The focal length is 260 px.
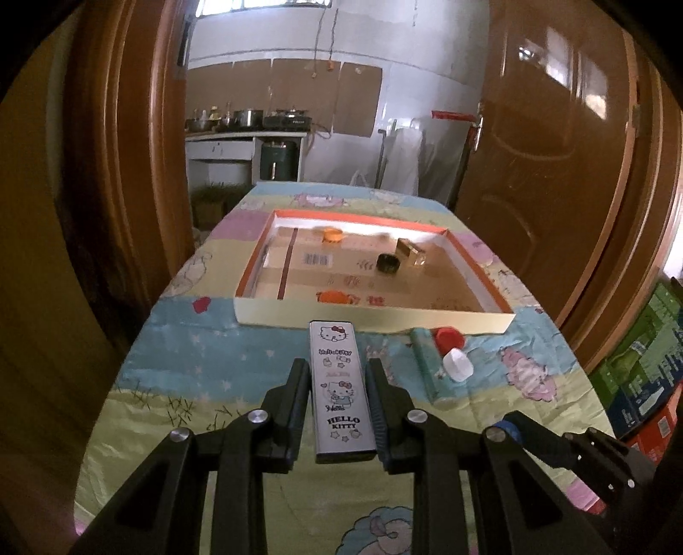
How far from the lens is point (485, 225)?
0.905 m

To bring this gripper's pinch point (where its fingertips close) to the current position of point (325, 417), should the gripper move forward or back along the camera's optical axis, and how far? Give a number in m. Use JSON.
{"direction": "back", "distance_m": 0.037}

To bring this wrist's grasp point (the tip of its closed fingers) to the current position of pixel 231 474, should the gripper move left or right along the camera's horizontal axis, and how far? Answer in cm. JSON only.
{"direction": "left", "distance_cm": 2.8}

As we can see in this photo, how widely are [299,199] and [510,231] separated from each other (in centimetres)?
70.4

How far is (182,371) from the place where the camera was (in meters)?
0.183

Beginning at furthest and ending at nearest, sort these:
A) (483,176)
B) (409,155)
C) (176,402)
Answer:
1. (409,155)
2. (483,176)
3. (176,402)

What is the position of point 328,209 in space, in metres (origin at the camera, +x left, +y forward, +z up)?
(0.020, 0.513, 0.181)

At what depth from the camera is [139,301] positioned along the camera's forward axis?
22.5cm

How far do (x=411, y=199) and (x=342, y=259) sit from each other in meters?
0.459

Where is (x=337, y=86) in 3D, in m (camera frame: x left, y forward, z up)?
(0.005, 1.592, 1.695)

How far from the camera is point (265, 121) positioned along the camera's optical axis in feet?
4.525

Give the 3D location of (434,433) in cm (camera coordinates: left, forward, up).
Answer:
(-3.0, 7.0, -4.2)

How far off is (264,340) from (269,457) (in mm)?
165

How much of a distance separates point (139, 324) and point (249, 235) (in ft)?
0.697

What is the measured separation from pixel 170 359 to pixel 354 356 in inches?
6.67

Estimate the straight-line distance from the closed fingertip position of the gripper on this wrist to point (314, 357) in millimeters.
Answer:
17

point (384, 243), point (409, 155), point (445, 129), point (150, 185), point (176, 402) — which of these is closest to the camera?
point (176, 402)

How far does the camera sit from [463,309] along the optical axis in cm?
29.9

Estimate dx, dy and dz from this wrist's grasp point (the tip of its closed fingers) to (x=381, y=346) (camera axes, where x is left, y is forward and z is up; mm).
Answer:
(-40, 107, -9)

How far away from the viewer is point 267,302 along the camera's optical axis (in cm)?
22.2

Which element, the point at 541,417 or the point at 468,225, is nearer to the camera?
the point at 541,417

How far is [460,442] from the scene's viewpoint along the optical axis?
0.226ft

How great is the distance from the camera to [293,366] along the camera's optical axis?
0.114m

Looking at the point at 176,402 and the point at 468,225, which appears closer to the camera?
the point at 176,402

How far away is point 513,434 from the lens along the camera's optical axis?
11.9cm

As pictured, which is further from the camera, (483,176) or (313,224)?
(483,176)

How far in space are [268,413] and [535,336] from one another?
0.348m
